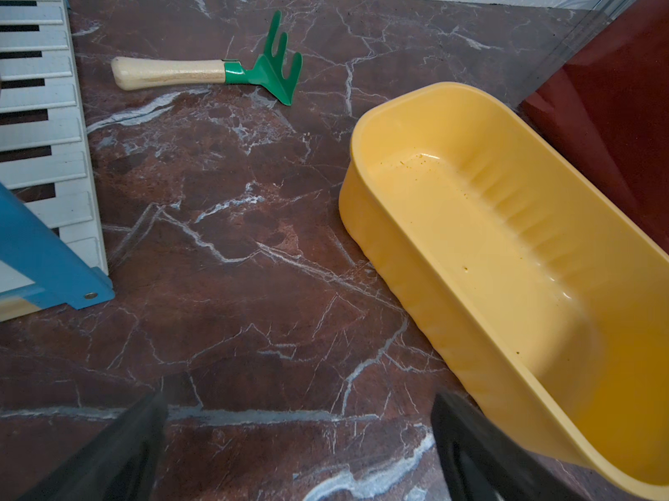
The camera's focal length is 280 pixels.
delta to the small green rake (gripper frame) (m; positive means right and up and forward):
[-0.127, 0.104, 0.198]
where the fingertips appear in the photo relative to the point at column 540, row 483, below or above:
above
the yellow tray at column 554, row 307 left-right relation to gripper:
right
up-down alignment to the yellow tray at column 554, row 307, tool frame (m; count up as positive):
-0.056
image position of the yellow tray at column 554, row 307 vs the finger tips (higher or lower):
higher
